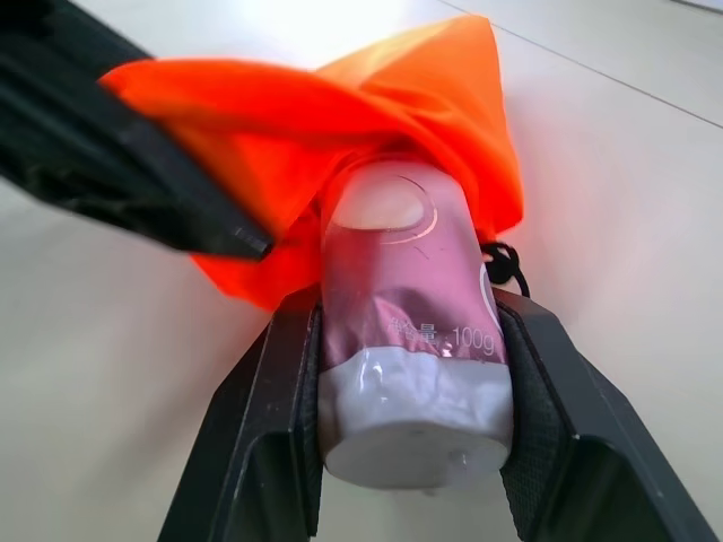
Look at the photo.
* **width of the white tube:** 2.8 cm.
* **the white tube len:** 6.1 cm.
